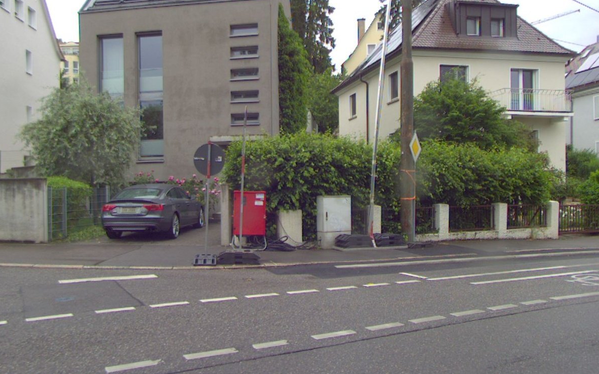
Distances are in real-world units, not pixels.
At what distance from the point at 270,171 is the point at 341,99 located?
22360 millimetres

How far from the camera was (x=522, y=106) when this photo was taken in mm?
25253

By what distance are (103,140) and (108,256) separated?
6.10 m

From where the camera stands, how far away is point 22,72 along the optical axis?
26644 mm

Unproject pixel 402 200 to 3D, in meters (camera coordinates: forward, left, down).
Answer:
(13.26, -2.67, 0.35)

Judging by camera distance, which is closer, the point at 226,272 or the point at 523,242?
the point at 226,272

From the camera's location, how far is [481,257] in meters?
11.3

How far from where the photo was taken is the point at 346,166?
12667 mm

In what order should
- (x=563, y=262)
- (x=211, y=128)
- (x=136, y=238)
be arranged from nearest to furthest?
(x=563, y=262), (x=136, y=238), (x=211, y=128)

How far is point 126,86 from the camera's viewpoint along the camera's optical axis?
1921cm

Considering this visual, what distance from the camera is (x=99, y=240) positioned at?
39.1ft

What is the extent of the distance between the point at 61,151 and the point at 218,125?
612 centimetres

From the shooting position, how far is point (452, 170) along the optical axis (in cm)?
1442

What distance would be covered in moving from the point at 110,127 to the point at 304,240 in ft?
23.6

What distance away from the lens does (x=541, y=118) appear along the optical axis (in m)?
26.6

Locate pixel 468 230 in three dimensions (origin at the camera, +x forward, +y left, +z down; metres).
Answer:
(14.85, -4.88, 1.21)

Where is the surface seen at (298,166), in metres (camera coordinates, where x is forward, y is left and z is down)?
(11.97, 0.05, -0.48)

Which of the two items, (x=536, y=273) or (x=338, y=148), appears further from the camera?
(x=338, y=148)

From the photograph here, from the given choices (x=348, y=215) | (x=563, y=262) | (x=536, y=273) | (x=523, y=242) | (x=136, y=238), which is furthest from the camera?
(x=523, y=242)

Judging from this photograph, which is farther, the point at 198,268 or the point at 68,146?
the point at 68,146

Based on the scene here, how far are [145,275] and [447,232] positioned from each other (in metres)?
9.37

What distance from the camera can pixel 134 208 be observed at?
11.9 meters

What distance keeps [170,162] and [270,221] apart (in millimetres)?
7560
